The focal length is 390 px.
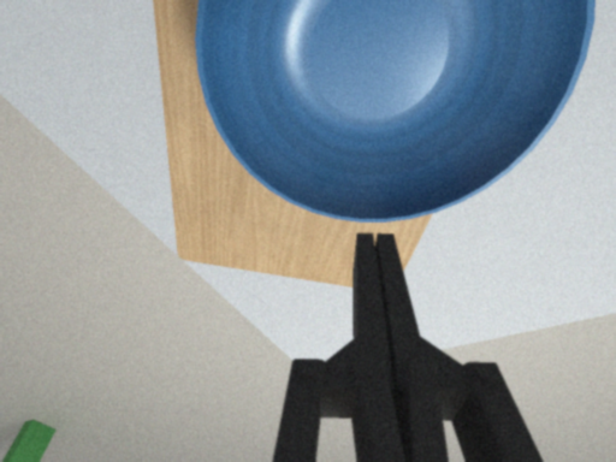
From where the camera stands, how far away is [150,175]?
0.984ft

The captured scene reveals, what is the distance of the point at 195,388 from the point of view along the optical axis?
1951 millimetres

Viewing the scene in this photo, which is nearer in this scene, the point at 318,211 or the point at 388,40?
the point at 388,40

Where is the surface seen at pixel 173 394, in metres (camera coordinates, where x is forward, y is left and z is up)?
(2.017, 0.690, -0.839)

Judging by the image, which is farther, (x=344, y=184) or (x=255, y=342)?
(x=255, y=342)

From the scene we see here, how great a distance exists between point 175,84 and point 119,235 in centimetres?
112.6

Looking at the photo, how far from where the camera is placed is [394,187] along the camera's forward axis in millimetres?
260

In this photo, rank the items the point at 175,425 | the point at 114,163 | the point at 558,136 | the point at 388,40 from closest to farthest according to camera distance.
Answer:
the point at 388,40
the point at 558,136
the point at 114,163
the point at 175,425

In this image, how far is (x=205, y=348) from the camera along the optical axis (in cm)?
168.3

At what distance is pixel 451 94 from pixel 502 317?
0.249 meters

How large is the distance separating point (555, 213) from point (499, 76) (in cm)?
13.5

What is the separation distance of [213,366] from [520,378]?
1337 millimetres

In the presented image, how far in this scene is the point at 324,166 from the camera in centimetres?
26.1

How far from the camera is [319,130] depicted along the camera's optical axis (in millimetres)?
255

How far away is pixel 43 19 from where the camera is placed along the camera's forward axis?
229 millimetres

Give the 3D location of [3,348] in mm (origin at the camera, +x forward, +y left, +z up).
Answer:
(1815, 1413, -543)

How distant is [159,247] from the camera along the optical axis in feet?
4.170

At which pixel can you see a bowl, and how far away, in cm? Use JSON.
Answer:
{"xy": [386, 95], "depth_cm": 24.0}
